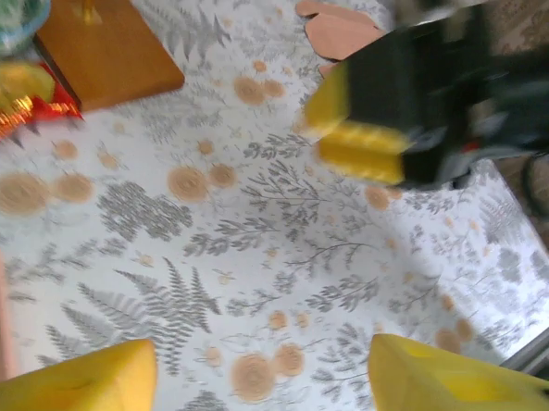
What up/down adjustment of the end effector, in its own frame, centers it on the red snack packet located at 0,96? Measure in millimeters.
It's 36 mm up.
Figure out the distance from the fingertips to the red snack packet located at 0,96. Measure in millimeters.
Distance is 329 mm.
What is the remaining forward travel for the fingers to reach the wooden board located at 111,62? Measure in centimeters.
Estimated 33.4 cm.
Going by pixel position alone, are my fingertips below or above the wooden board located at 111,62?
In the frame, the fingertips are below the wooden board located at 111,62.
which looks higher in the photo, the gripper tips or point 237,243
Point 237,243 is higher in the photo.
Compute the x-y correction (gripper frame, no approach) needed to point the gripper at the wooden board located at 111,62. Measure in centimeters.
It's 15.2 cm to the left and 5.9 cm up in the gripper's frame.
